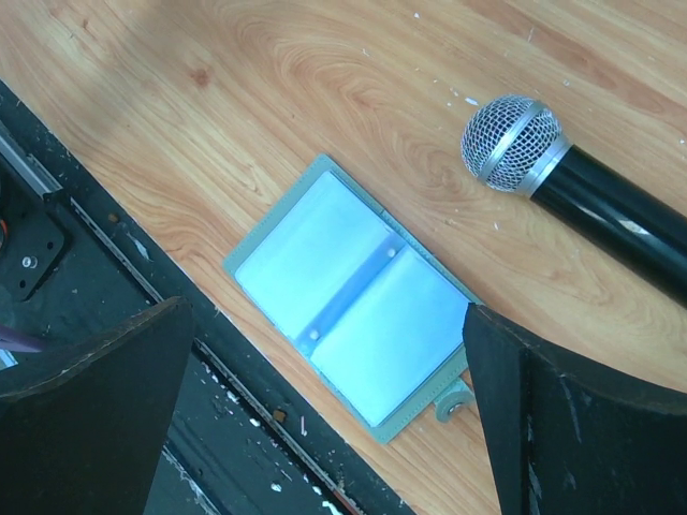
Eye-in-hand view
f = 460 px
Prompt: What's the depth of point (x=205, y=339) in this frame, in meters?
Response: 0.329 meters

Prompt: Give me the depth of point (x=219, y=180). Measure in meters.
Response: 0.330 meters

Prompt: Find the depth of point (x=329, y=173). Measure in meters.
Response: 0.297 meters

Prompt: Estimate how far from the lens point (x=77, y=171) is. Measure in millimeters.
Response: 373 millimeters

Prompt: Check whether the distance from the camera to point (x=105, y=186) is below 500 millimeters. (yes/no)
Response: yes

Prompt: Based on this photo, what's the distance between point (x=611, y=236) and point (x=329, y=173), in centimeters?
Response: 16.4 centimeters

